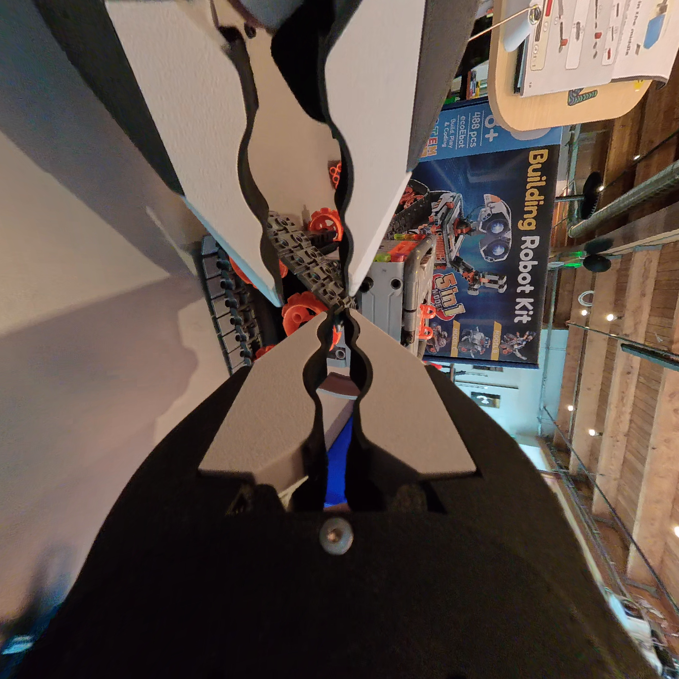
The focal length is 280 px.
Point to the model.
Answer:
[386, 294]

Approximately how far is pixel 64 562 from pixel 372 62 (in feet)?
0.686

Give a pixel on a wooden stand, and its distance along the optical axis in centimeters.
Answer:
(527,112), 28.7 centimeters

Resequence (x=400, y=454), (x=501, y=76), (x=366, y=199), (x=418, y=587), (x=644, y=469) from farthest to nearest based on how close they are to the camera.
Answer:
(x=644, y=469) > (x=501, y=76) > (x=366, y=199) > (x=400, y=454) > (x=418, y=587)

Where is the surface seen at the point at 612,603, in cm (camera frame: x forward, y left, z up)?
(297.0, -284.9, -275.6)

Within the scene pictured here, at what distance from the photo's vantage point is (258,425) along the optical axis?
74 mm

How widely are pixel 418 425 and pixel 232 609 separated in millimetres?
52

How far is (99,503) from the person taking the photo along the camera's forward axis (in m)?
0.129

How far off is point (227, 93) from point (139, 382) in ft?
0.425

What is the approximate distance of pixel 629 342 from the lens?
3875 millimetres

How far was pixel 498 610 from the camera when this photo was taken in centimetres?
4.2

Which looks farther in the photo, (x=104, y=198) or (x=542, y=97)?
(x=542, y=97)

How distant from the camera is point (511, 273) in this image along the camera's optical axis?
0.345m

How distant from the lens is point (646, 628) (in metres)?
2.721

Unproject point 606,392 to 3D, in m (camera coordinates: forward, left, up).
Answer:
(4.817, -4.518, -0.900)

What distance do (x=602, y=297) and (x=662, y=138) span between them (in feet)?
7.622

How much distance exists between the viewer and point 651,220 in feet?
10.644

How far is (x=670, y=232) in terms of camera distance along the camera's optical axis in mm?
3016

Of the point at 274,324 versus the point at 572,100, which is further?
the point at 572,100

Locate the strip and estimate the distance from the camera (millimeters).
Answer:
(305, 253), 158 millimeters
